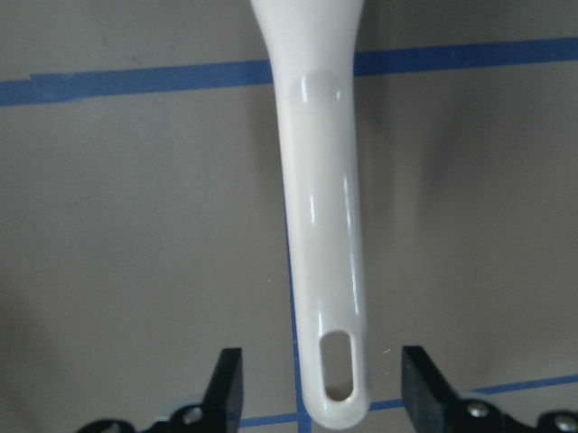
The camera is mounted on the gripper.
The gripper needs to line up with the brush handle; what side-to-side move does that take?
left: 6 mm
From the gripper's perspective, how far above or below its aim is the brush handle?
up: 113 mm
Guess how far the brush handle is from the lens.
116 mm
